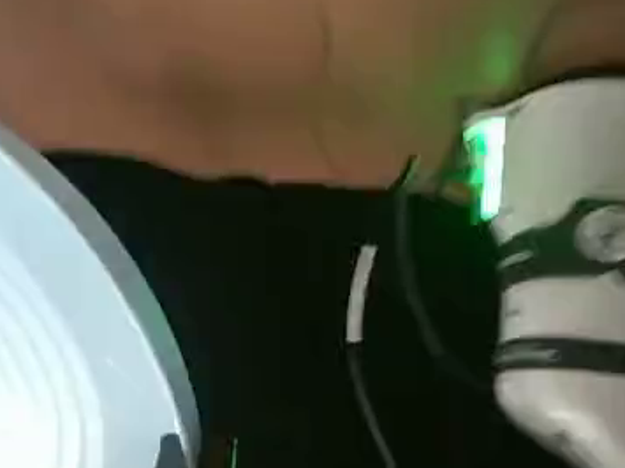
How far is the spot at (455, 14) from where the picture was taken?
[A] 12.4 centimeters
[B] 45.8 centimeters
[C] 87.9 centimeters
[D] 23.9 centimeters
[B] 45.8 centimeters

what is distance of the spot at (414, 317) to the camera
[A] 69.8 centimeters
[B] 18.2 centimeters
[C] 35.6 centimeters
[A] 69.8 centimeters

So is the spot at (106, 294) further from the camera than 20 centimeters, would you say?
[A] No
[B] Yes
[A] No

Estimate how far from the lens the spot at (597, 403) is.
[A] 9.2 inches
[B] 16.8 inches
[B] 16.8 inches

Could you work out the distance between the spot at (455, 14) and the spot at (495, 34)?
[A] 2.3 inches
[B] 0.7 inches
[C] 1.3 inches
[C] 1.3 inches

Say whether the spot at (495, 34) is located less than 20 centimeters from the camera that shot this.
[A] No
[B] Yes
[A] No

